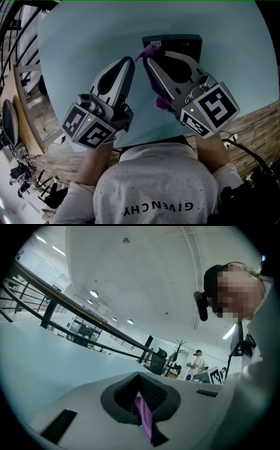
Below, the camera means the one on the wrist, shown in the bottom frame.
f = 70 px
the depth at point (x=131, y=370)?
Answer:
56 centimeters
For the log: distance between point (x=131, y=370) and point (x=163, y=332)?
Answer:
422 centimeters
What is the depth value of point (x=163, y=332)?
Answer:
436 centimeters
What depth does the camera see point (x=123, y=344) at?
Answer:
599 centimeters
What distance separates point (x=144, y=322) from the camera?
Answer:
528 centimeters
